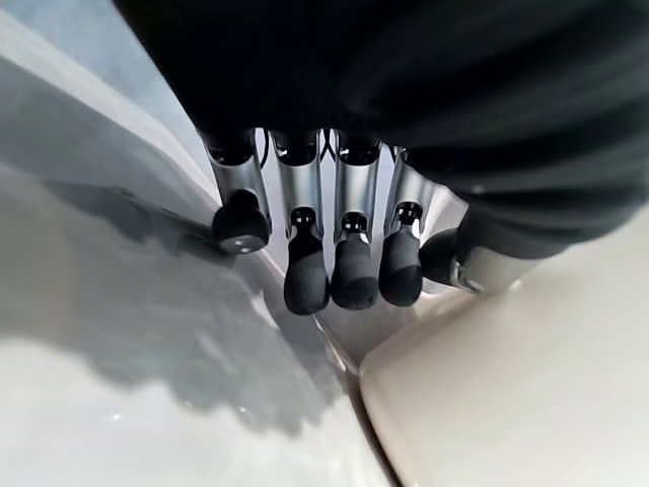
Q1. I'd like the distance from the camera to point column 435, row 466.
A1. 9.6 cm from the camera.

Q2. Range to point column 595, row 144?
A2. It's 4.9 cm away.

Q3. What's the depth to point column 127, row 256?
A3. Point column 127, row 256 sits about 8.0 cm away.

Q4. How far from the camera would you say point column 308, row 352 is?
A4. Around 12.5 cm.

